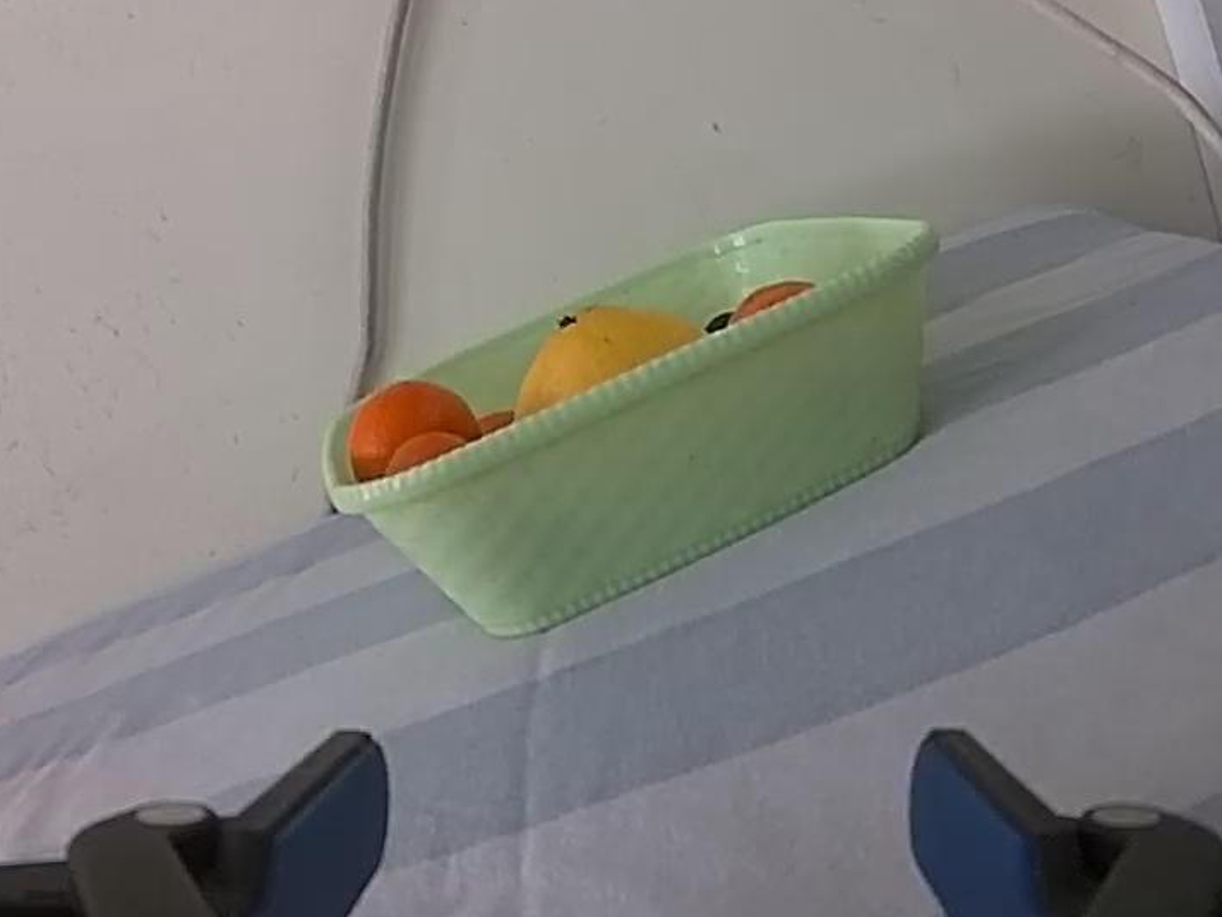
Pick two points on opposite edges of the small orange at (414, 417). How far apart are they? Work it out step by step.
Real size ≈ 3.4 cm
Opposite edges: (348, 446), (462, 398)
Size in pixels = √((462 - 348)² + (446 - 398)²) = 124 px
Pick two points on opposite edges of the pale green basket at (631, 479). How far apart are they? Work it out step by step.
Real size ≈ 14.7 cm
Opposite edges: (397, 546), (925, 287)
Size in pixels = √((925 - 397)² + (546 - 287)²) = 588 px
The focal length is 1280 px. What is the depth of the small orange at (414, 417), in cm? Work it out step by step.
Distance from the camera = focal length × real size / size in pixels = 1280 × 3.4 / 124 = 35.1 cm
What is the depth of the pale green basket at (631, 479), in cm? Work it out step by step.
Distance from the camera = focal length × real size / size in pixels = 1280 × 14.7 / 588 = 32.0 cm
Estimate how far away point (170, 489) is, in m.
0.55
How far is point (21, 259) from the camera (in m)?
0.51
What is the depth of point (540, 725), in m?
0.28
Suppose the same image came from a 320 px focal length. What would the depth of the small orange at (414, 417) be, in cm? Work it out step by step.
Distance from the camera = focal length × real size / size in pixels = 320 × 3.4 / 124 = 8.8 cm
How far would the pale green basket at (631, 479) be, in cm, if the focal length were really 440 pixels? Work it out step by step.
Distance from the camera = focal length × real size / size in pixels = 440 × 14.7 / 588 = 11.0 cm
